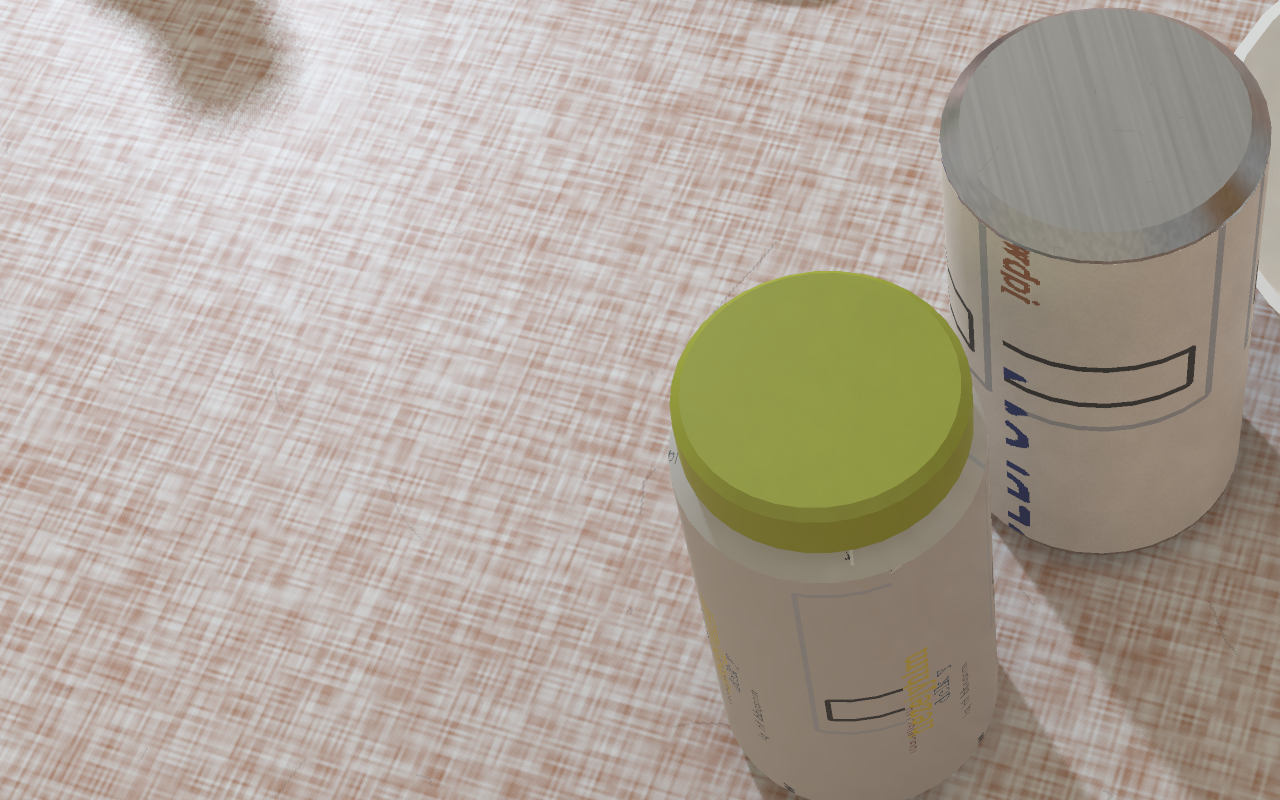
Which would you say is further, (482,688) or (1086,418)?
(482,688)

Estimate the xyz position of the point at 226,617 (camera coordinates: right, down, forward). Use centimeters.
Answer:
(-10.0, 5.3, 62.3)

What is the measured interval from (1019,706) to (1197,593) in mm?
50

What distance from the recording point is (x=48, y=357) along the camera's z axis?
0.68 meters

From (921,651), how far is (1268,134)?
0.12 meters

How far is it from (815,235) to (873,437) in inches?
7.57

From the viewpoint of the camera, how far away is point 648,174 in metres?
0.68

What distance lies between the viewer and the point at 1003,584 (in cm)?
60.0

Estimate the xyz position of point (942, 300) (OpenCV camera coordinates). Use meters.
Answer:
(0.076, -0.025, 0.647)

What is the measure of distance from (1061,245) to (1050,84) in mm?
39

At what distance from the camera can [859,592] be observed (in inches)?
19.22

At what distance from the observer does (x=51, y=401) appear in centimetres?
66.7

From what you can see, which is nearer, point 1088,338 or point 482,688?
point 1088,338

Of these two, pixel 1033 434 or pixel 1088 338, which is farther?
pixel 1033 434

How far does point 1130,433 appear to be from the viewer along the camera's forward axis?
553mm

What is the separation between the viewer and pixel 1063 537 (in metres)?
0.59

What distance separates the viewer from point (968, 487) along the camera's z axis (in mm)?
490

